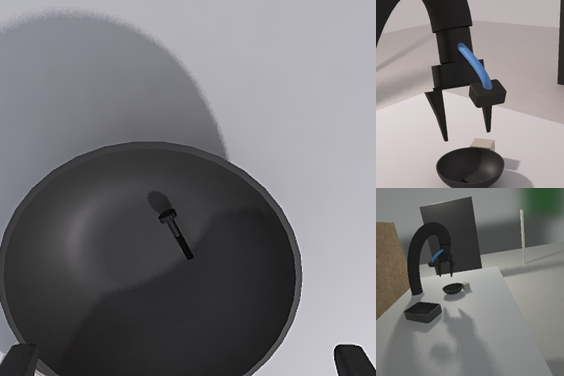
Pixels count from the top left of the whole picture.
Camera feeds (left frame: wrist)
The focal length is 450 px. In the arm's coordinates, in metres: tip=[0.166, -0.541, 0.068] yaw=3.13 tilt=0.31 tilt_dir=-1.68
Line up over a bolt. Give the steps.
Bolt: at (169, 219)
Going straight down, the gripper lands at: (178, 197)
Gap right in the image: about -0.005 m
Gap up in the image: about -0.009 m
Image right, in the arm's axes = (cos(yaw), sin(yaw)) = (cos(3.13), sin(3.13)) = (-1.000, 0.012)
Image up, in the arm's axes = (-sin(yaw), cos(yaw)) = (-0.012, -1.000)
Move = gap right * image right + gap up * image up = -0.005 * (-1.000, 0.012) + (-0.009) * (-0.012, -1.000) = (0.005, 0.009) m
Goal = tip + move = (0.166, -0.541) + (0.005, 0.009) = (0.171, -0.532) m
Length of the move = sqrt(0.005^2 + 0.009^2) = 0.010 m
Lined up to begin with (within 0.02 m)? 0.010 < 0.02, so yes
